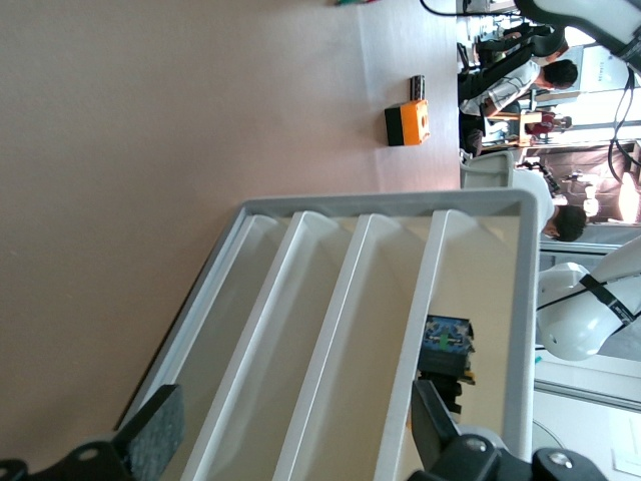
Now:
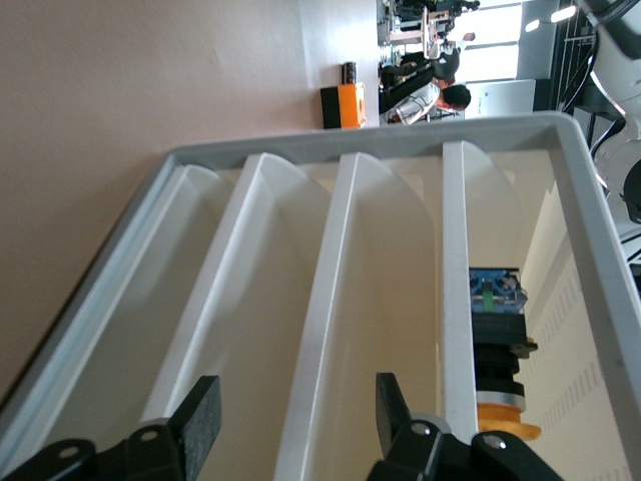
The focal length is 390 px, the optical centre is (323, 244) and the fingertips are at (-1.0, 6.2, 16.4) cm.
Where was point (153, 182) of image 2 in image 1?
[229, 232]
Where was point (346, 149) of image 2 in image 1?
[364, 210]
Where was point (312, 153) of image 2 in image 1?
[341, 210]
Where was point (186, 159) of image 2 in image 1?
[254, 210]
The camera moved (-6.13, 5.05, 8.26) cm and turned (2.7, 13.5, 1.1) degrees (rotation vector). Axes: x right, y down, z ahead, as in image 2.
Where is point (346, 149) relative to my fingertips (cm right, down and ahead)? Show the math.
In image 1: (364, 210)
Lens distortion: small
With the camera's turn undone = (364, 210) rotated by (-2.7, -13.5, -1.1) degrees = (271, 229)
Disparity in y = 229 - 149 = 80 px
Pixels from centre = 229 - 244 = -15 px
Depth = (focal length · move down - pixels from centre · move ahead) / disparity = (390 · 5.05 - (-15) · 8.26) / 80 = (1969.5 - (-123.9)) / 80 = 2093.4 / 80 = 26.2 cm
Right of the camera = (x - centre x) · depth / focal length = (346 - 323) · 26.2 / 390 = 1.5 cm
Down from the camera = (y - centre y) · depth / focal length = (149 - 244) · 26.2 / 390 = -6.4 cm
From the fingertips = (right, down, depth) - fingertips = (1.5, -6.4, 26.2) - (-1.0, 6.2, 16.4) = (2.5, -12.6, 9.8) cm
Would the fingertips close on that exact spot? no
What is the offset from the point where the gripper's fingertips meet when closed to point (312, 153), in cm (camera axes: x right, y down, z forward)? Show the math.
In image 1: (341, 210)
Lens distortion: small
With the camera's turn undone = (341, 210) rotated by (-2.7, -13.5, -1.1) degrees = (248, 229)
Disparity in y = 229 - 153 = 76 px
Pixels from centre = 229 - 244 = -15 px
Depth = (focal length · move down - pixels from centre · move ahead) / disparity = (390 · 5.05 - (-15) · 8.26) / 76 = (1969.5 - (-123.9)) / 76 = 2093.4 / 76 = 27.5 cm
Right of the camera = (x - centre x) · depth / focal length = (312 - 323) · 27.5 / 390 = -0.8 cm
Down from the camera = (y - centre y) · depth / focal length = (153 - 244) · 27.5 / 390 = -6.4 cm
From the fingertips = (right, down, depth) - fingertips = (-0.8, -6.4, 27.5) - (-1.0, 6.2, 16.4) = (0.2, -12.6, 11.1) cm
Would the fingertips close on that exact spot? no
